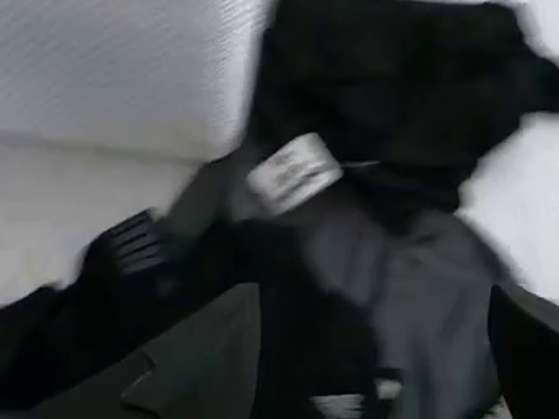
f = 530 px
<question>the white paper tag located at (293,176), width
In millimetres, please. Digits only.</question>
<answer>38</answer>
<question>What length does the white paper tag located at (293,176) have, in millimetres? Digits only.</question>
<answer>57</answer>
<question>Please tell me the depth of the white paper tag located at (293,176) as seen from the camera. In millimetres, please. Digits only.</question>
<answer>355</answer>
